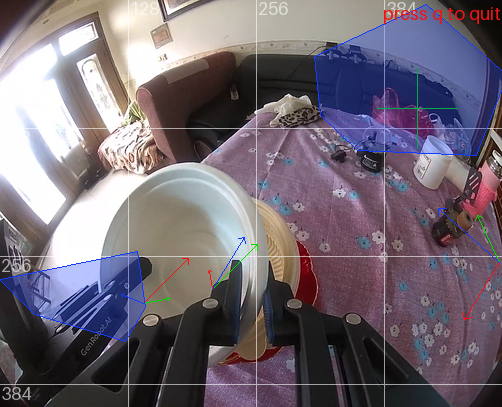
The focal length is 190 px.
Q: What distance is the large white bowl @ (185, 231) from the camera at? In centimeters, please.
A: About 16.9 cm.
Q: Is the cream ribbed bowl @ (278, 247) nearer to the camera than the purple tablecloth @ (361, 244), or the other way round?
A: The cream ribbed bowl.
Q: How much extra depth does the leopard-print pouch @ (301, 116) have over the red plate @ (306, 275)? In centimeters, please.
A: About 28.1 cm.
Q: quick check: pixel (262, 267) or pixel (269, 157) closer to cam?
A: Pixel (262, 267).
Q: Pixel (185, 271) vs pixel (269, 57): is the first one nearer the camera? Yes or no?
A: Yes.
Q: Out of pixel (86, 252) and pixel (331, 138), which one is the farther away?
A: Pixel (86, 252).
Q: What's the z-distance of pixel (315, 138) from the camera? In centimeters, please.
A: About 45.6 cm.
